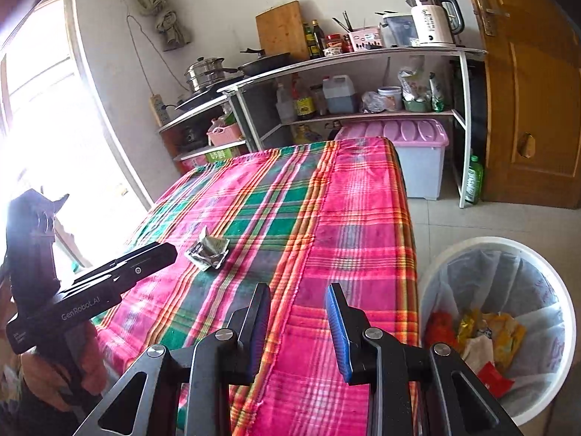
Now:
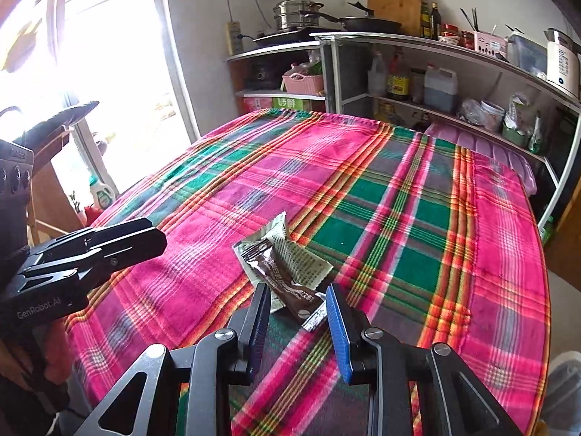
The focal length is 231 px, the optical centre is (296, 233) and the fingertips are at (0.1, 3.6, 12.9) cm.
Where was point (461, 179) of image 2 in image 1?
[322, 165]
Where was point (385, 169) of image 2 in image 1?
[268, 181]
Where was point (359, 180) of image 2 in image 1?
[251, 195]
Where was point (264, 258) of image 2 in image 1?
[198, 250]
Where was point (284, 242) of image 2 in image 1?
[205, 238]
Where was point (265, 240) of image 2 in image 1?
[198, 243]
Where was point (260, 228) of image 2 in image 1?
[197, 240]
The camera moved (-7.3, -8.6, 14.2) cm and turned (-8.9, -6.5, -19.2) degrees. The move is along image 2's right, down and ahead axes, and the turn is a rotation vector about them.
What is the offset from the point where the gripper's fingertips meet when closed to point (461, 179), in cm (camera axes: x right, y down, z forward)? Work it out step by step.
Match in image 1: (322, 165)
Lens distortion: too large to triangulate
Depth by eye ≈ 23.9 cm
Right of the camera ≈ 21.6 cm
Down from the camera ≈ -7.1 cm
Offset = (right, down, depth) − fingertips = (21.6, -7.1, 23.9) − (0.1, 3.6, 12.9) = (21.5, -10.7, 11.0) cm
Would the fingertips close on that exact spot? no
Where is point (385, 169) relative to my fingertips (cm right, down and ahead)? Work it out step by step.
Match in image 1: (268, 181)
Lens distortion: too large to triangulate
Depth by eye ≈ 26.6 cm
Right of the camera ≈ 11.1 cm
Down from the camera ≈ -8.0 cm
Offset = (right, down, depth) − fingertips = (11.1, -8.0, 26.6) − (0.1, 3.6, 12.9) = (11.0, -11.6, 13.7) cm
Would the fingertips close on that exact spot? no
